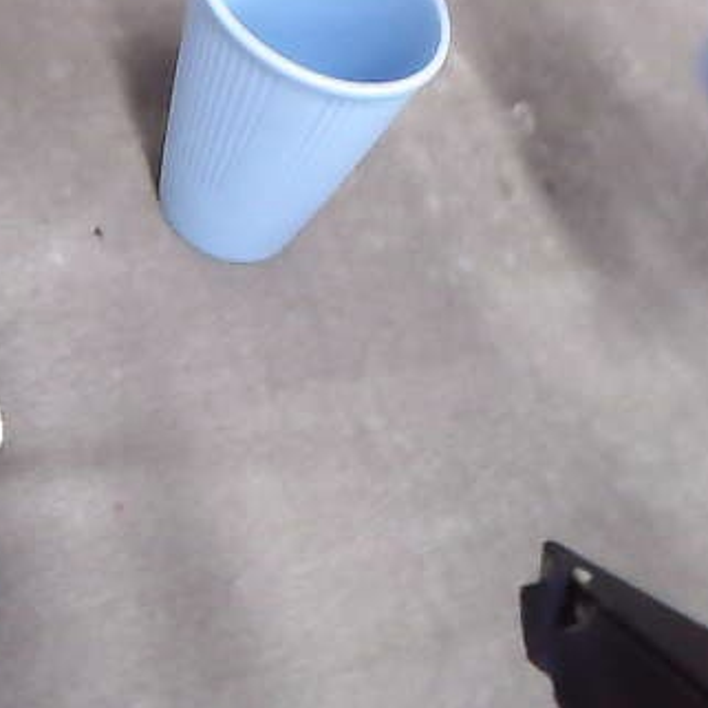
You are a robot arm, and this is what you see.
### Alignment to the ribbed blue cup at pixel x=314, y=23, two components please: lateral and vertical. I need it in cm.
right by 1.8, then up by 6.5

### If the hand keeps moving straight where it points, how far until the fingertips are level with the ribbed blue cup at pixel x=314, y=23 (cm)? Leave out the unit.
26.0

